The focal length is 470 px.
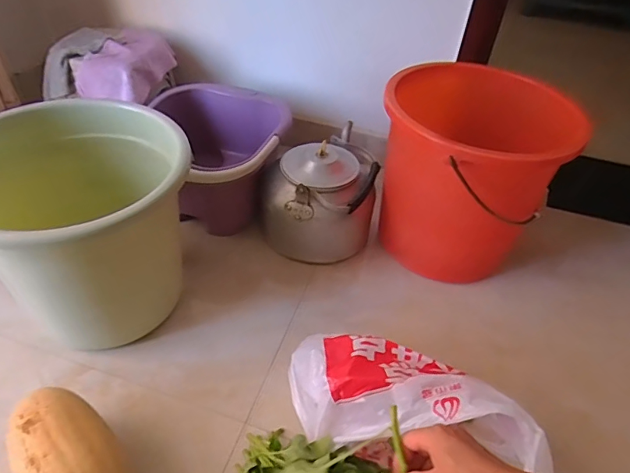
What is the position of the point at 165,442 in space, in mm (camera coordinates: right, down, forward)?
(-228, 315, 712)

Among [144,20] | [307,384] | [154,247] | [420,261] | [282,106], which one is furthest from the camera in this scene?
[144,20]

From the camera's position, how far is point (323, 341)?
72.4 cm

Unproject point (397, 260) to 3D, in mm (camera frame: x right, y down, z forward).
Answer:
(183, 52, 1028)

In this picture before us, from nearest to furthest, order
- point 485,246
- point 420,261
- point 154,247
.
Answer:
point 154,247 < point 485,246 < point 420,261

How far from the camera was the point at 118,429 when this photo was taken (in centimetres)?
72.0

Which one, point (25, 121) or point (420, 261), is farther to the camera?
point (420, 261)

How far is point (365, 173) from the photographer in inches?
39.43

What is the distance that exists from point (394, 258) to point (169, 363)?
1.698 feet

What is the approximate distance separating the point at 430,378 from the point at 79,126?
711mm

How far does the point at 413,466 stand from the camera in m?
0.425

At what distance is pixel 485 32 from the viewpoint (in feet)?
3.215

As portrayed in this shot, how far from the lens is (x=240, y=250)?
101.6 centimetres

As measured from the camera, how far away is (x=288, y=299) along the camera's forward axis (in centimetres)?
94.7

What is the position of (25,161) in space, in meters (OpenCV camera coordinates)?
(-0.485, -0.125, 0.778)

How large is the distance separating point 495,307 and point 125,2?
3.897 feet

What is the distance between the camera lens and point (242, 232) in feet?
3.422

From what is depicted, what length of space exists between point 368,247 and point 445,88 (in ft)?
1.252

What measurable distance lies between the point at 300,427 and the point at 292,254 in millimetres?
379

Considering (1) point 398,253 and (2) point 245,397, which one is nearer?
(2) point 245,397

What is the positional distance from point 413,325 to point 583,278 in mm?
423

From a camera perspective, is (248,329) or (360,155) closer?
(248,329)

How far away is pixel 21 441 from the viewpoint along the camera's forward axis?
1.921 ft
